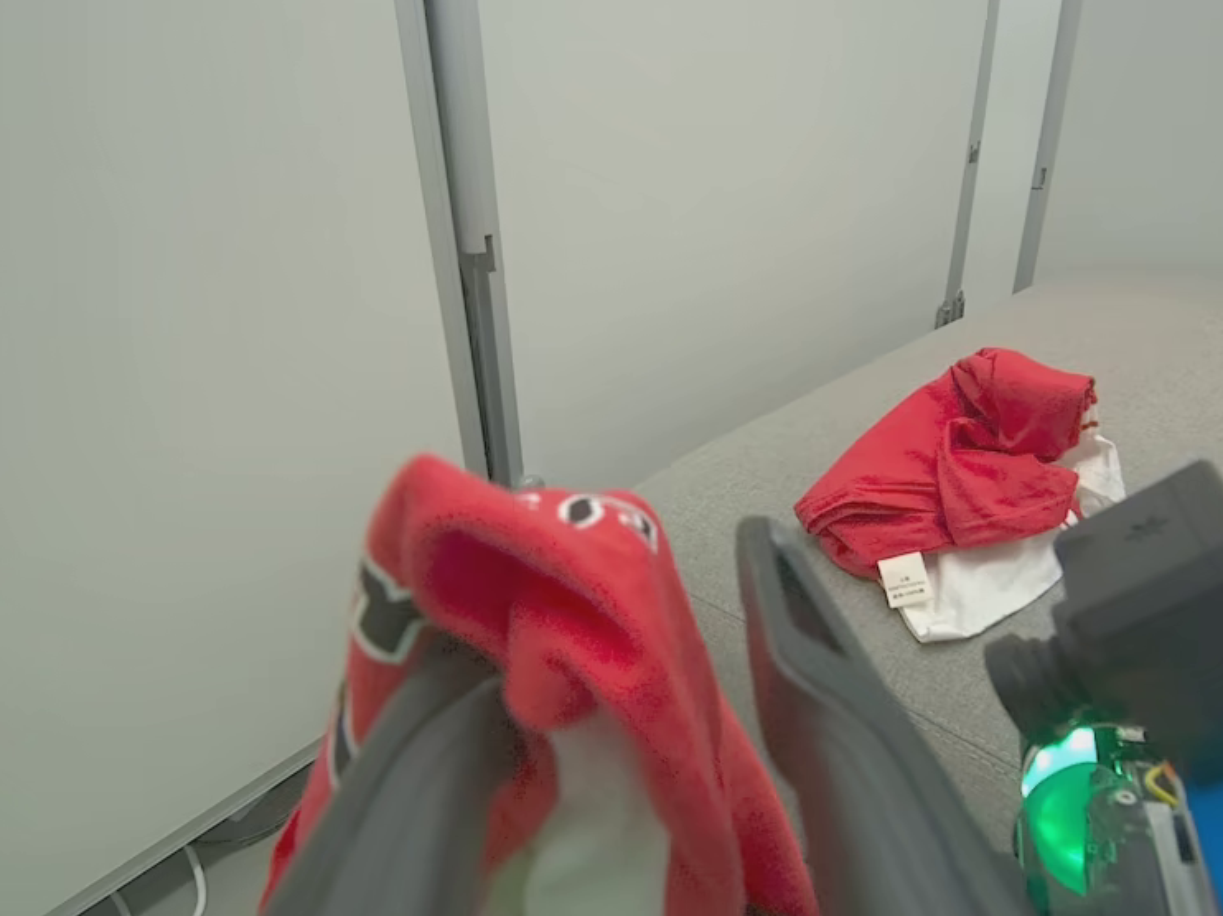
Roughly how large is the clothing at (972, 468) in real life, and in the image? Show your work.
Physical size ≈ 17.8 cm
Edges: (837, 562), (1093, 385)
Apparent size = √((1093 - 837)² + (562 - 385)²) = 311 px
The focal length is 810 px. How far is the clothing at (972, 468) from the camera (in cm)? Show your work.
Depth = focal length · physical size / apparent size = 810 · 17.8 / 311 = 46.4 cm
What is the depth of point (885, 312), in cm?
139.1
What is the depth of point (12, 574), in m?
0.53
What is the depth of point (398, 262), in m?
0.68
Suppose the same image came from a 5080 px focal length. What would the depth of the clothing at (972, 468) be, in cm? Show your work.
Depth = focal length · physical size / apparent size = 5080 · 17.8 / 311 = 290.8 cm
